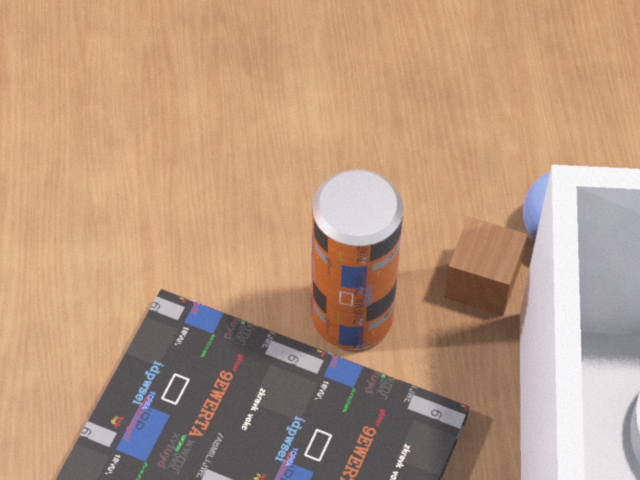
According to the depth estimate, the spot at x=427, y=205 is 116.8 cm from the camera.
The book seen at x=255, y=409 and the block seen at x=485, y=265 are 17.1 cm apart.
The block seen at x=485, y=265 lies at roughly 109.7 cm from the camera.
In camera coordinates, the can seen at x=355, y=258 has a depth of 101.0 cm.
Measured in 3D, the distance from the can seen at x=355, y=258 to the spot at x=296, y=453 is 13.1 cm.
